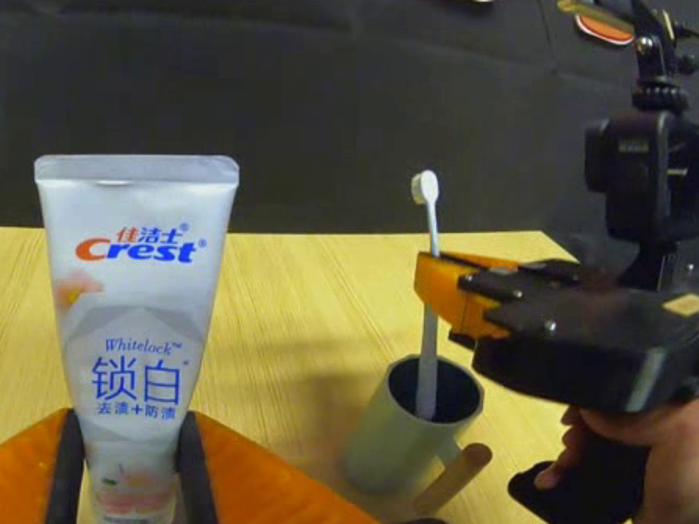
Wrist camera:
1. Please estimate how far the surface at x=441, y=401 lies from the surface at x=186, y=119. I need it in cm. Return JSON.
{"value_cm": 43.1}
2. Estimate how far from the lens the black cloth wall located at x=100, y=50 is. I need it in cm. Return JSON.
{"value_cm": 44.0}
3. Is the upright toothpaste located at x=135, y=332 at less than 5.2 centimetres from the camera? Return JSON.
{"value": false}
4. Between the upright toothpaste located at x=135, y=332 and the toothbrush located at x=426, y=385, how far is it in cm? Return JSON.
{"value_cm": 27.3}
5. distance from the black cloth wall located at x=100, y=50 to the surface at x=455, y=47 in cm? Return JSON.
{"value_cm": 43.4}
